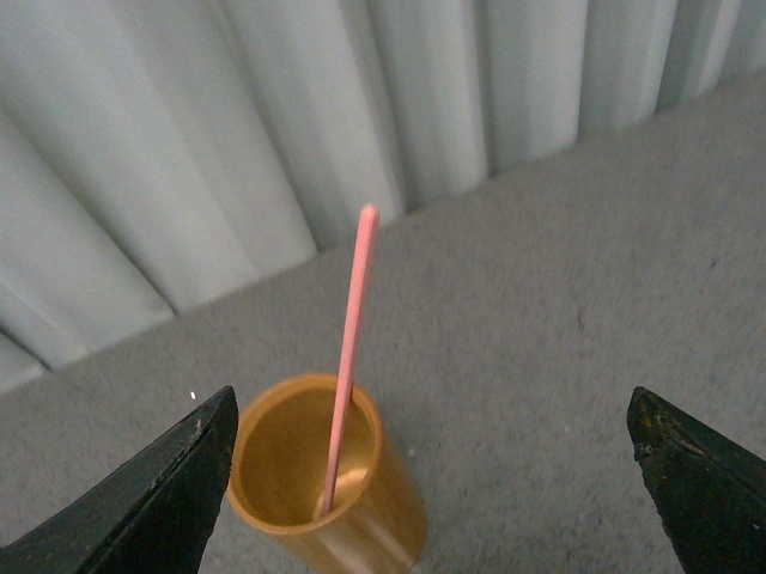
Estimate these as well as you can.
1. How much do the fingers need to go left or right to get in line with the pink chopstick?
0.6 in left
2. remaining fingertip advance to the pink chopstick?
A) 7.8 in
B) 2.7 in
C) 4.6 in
C
